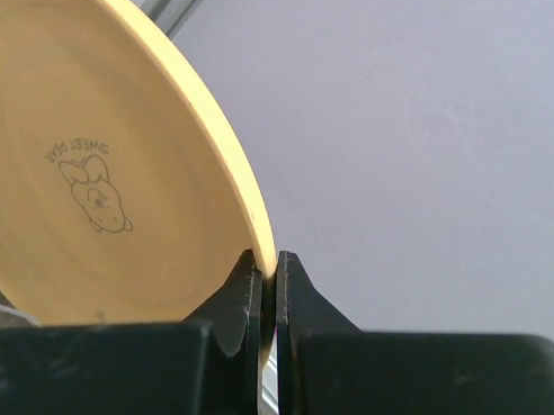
> What depth would a depth sensor at the camera report for the spot at (358, 370)?
32 mm
> Please report the distance between the lens and the spot at (246, 104).
428 mm
> State how much farther from the camera the spot at (238, 83) is than the spot at (46, 413).
393 mm
> Tell me how far into the scene the spot at (532, 390) sits, measured from the camera.
31 mm
> Depth of the spot at (354, 183) from the viewer?
418 mm
> The spot at (51, 84) — depth?
143 mm
> From the spot at (358, 370), how far is the spot at (246, 104)?
413 mm
> How much distance lies between the spot at (532, 390) and the spot at (354, 183), point to point?
392 mm
